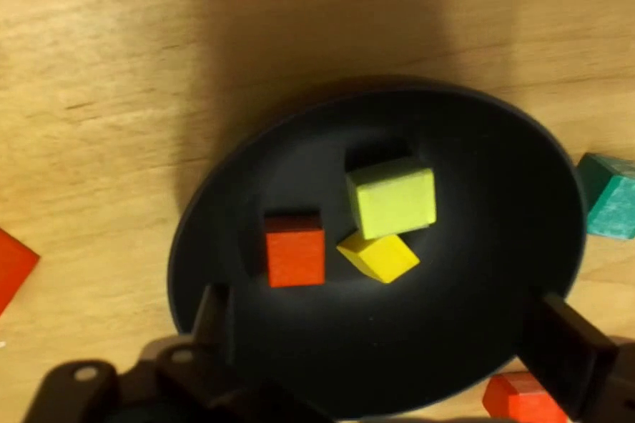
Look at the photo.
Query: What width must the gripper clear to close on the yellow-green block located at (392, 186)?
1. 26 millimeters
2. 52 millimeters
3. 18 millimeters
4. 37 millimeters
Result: 4. 37 millimeters
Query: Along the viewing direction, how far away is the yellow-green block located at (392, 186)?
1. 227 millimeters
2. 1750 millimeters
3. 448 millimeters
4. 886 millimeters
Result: 1. 227 millimeters
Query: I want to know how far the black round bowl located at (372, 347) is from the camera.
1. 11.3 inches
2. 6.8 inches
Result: 1. 11.3 inches
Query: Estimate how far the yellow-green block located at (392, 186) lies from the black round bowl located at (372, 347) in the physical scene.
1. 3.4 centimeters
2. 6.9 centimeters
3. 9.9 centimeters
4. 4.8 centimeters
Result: 3. 9.9 centimeters
